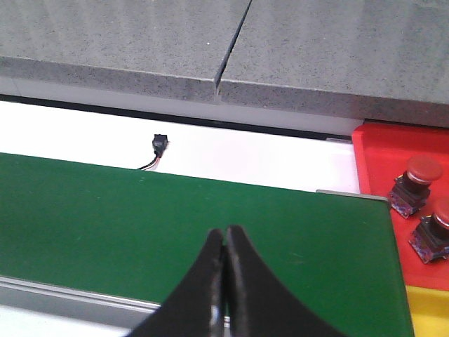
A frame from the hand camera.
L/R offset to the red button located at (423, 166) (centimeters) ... 22.3 right
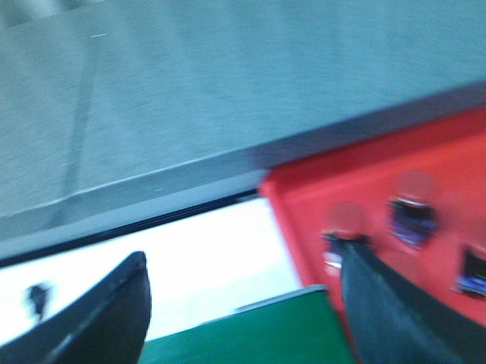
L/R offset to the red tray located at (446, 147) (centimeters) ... 24.8 right
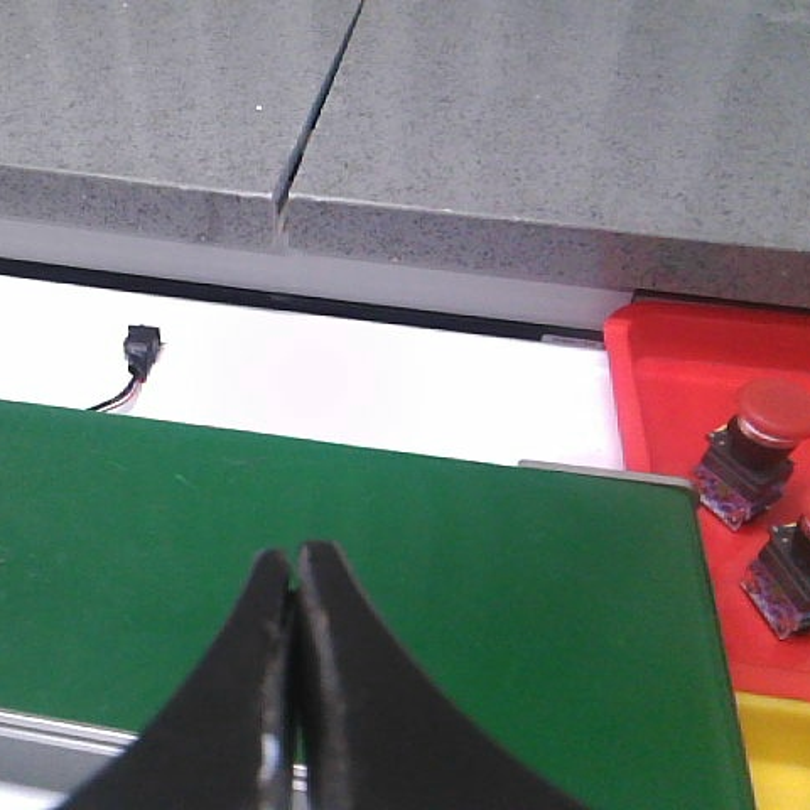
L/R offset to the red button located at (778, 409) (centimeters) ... 22.5 right
